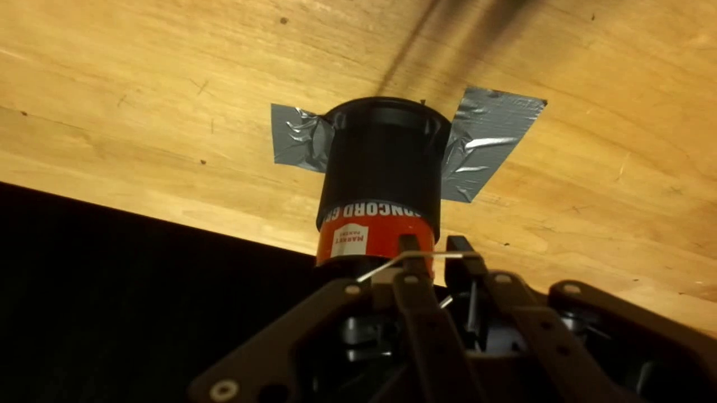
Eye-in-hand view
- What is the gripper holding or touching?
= The gripper has a pale, thin strand across its fingertips, and it's unclear whether it is touching the black and orange cylinder just beyond them.
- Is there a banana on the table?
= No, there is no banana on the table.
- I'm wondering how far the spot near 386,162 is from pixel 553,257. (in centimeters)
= 26.6
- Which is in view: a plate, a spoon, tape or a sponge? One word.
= Tape
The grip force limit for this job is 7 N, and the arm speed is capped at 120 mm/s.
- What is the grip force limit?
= The grip force limit is 7 N.
